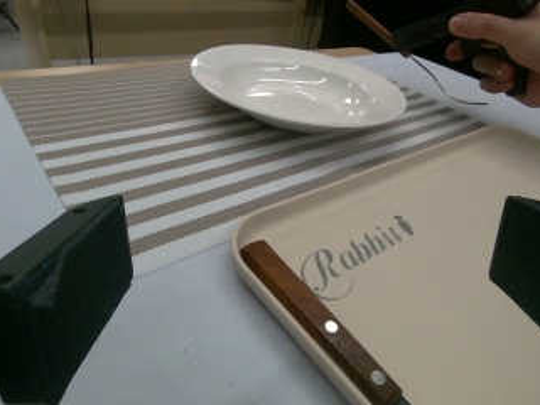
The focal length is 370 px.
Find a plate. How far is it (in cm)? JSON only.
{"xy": [302, 90], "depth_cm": 42.0}
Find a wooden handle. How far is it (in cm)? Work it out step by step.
Pixel: (333, 336)
Endpoints: (308, 334), (331, 314)
Size in pixels = √((331 − 308)² + (334 − 314)²) = 30 px
Real size ≈ 1.4 cm
Distance from the camera = focal length × real size / size in pixels = 370 × 1.4 / 30 = 17.3 cm
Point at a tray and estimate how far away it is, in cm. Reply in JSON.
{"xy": [456, 343], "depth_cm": 18.0}
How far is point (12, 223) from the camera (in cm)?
20.2
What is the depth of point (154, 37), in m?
1.506
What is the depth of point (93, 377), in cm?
14.4
